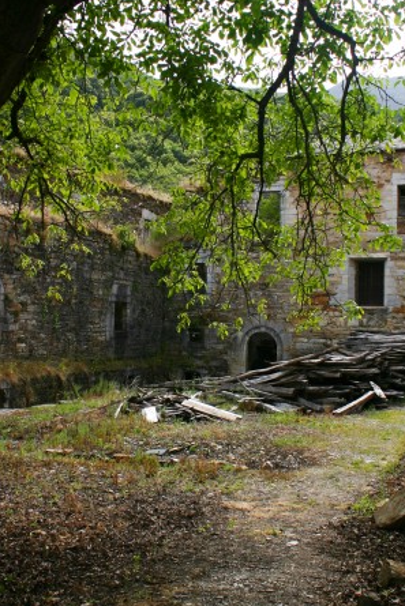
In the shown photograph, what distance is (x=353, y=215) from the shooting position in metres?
5.76

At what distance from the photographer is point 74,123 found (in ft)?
20.8

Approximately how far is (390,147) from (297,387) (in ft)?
30.0

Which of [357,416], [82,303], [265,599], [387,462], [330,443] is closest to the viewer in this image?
[265,599]

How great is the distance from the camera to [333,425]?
11.5 m

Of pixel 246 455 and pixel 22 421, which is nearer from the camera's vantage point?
pixel 246 455

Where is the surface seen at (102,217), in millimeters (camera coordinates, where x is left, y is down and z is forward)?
(2472, -2137, 17058)

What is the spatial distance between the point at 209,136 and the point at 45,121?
67.0 inches

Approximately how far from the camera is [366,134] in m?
5.52

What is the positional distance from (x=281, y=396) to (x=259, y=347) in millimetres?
6412

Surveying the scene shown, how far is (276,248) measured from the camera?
6365 millimetres

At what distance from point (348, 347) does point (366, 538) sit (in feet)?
40.1

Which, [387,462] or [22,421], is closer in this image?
[387,462]

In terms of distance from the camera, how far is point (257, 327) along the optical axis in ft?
64.4

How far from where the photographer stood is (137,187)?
1870cm

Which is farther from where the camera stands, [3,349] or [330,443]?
[3,349]

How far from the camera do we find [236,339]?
64.5ft

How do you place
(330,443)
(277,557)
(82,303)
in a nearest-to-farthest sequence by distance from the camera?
(277,557) → (330,443) → (82,303)

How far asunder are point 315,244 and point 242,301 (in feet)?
46.7

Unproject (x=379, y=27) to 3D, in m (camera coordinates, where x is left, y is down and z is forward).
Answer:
(-1.43, -2.22, 5.49)

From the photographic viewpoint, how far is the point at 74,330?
49.5ft

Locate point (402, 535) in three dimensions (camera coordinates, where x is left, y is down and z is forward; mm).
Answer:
(-1547, 1798, 5287)

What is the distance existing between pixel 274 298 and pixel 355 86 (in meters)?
14.2
